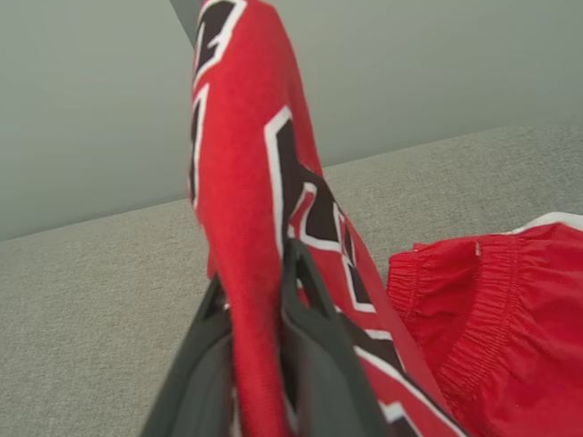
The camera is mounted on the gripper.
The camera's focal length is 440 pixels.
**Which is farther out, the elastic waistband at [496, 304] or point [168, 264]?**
point [168, 264]

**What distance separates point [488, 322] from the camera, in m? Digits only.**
0.200

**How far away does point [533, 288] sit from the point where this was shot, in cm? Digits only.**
20.7

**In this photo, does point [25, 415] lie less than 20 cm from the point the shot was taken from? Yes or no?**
no

